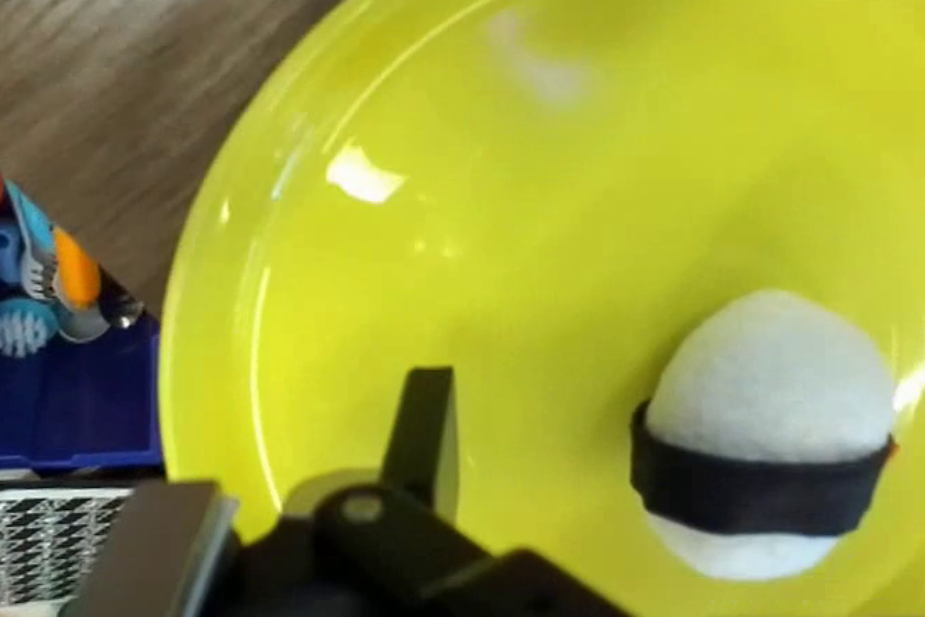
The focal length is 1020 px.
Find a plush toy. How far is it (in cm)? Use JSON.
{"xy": [764, 419], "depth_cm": 16.5}
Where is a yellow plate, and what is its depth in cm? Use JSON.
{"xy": [716, 79], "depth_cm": 17.7}
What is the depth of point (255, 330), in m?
0.181
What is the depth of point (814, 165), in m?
0.185
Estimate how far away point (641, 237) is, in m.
0.187
